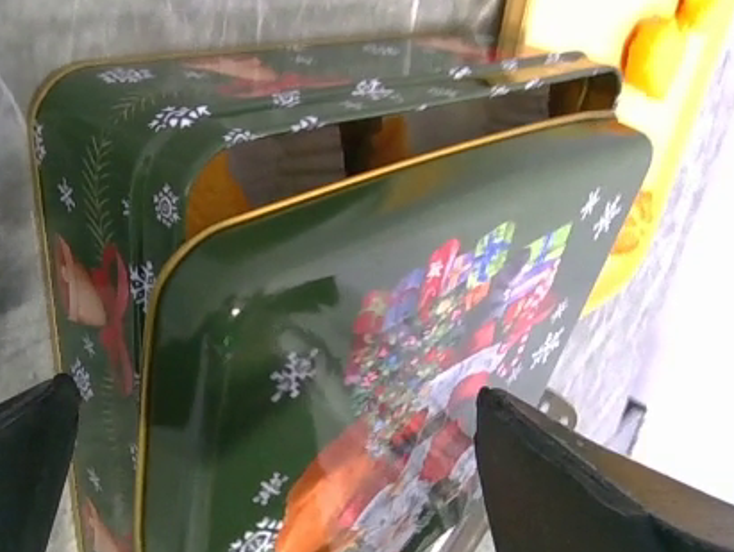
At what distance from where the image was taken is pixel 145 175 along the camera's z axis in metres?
0.120

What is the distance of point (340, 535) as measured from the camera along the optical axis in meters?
0.199

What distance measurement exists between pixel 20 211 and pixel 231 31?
6.8cm

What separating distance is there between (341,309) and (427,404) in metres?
0.068

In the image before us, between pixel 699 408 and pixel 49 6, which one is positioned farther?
pixel 699 408

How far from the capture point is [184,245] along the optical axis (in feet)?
0.384

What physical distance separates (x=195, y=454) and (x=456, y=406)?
0.101 meters

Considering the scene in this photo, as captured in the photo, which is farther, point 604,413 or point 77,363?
point 604,413

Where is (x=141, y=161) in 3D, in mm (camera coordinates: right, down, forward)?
(-40, -20, 121)

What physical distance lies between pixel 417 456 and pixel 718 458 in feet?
2.076

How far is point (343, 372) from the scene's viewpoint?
152 mm

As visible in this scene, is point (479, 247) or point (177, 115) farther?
point (479, 247)

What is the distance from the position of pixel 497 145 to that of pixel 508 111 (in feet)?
0.082

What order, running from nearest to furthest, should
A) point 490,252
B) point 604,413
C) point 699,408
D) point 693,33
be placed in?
1. point 490,252
2. point 693,33
3. point 604,413
4. point 699,408

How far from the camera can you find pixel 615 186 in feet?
0.713

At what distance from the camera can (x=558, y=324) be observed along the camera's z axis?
0.810 feet

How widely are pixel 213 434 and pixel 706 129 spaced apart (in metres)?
0.477

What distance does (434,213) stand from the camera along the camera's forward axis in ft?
0.492

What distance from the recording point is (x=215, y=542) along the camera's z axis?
0.149m

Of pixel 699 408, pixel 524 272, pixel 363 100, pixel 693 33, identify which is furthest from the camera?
pixel 699 408

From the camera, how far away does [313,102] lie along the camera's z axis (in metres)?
0.147

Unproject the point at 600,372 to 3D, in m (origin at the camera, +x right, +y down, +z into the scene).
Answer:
(0.188, 0.079, 0.582)

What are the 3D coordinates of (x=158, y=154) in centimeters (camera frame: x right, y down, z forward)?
(-3.7, -2.1, 12.1)
